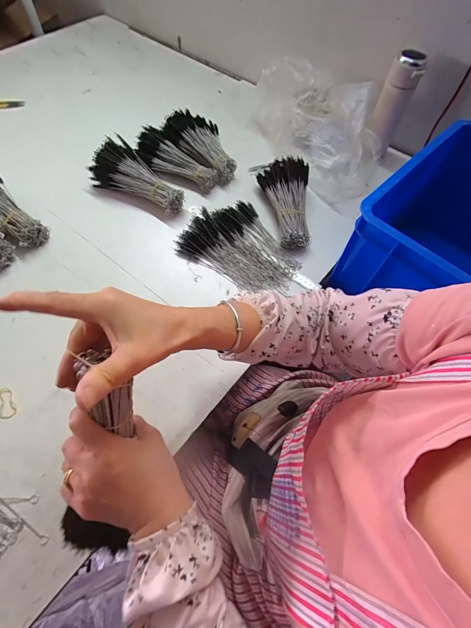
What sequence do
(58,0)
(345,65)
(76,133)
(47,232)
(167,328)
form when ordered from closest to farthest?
(167,328)
(47,232)
(345,65)
(76,133)
(58,0)

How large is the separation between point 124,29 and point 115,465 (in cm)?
142.9

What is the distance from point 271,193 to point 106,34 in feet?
3.131

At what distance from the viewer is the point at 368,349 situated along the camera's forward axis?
312mm

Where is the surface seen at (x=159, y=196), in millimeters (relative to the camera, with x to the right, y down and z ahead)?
(-156, -241, 633)

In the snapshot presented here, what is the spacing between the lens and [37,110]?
83.8 centimetres

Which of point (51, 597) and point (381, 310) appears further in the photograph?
point (51, 597)

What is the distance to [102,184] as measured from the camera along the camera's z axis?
67.4 centimetres

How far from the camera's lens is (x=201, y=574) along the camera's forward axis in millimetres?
243

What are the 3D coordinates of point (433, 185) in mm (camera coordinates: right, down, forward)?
(426, -276, 664)

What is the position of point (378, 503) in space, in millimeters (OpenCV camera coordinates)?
(96, 127, 206)

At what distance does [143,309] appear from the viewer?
0.265m

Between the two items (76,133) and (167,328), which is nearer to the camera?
(167,328)

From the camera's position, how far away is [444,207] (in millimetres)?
708

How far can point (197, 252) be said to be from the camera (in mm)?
604

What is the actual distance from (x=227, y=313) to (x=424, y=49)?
0.743 metres

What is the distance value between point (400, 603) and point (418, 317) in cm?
19.8

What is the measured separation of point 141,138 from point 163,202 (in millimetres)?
192

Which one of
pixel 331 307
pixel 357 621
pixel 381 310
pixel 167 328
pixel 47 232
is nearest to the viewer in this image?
pixel 357 621

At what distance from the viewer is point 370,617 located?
0.574ft

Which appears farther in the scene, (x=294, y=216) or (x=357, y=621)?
(x=294, y=216)

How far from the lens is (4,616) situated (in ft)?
1.150

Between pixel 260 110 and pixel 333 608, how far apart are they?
36.85 inches
